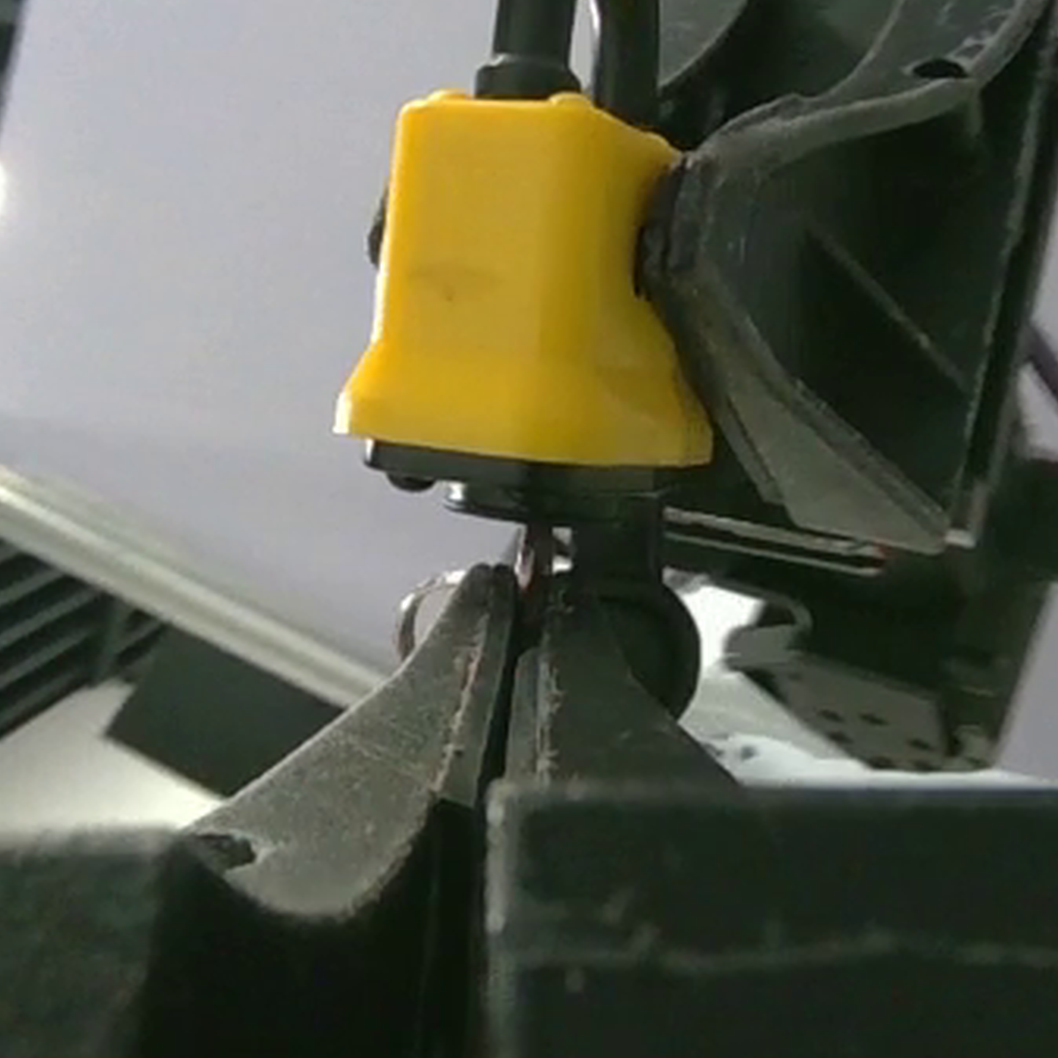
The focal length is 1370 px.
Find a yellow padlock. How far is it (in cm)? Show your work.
Position in the image: (513, 372)
Endpoints: (523, 458), (532, 100)
Size in the image = sqrt((532 - 523)^2 + (458 - 100)^2) = 358 px
True size ≈ 3.3 cm
Depth = focal length * true size / size in the image = 1370 * 3.3 / 358 = 12.6 cm
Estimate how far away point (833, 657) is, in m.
0.324
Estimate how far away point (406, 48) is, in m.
0.758
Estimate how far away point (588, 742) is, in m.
0.091
